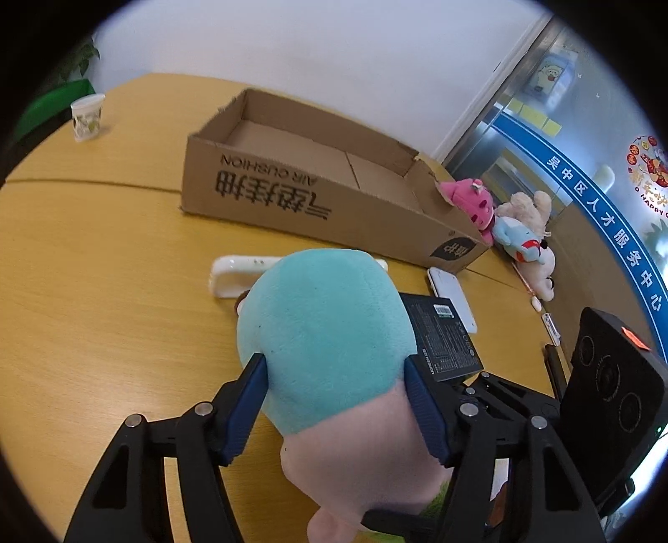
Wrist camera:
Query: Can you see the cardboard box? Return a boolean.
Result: true
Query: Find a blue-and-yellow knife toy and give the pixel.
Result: blue-and-yellow knife toy not found
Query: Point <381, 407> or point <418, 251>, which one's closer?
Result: point <381, 407>
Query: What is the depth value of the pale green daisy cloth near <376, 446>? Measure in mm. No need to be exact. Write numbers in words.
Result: not in frame
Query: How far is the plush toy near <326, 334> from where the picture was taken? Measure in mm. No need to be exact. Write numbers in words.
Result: one hundred six millimetres
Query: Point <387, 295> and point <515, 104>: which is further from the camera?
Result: point <515, 104>
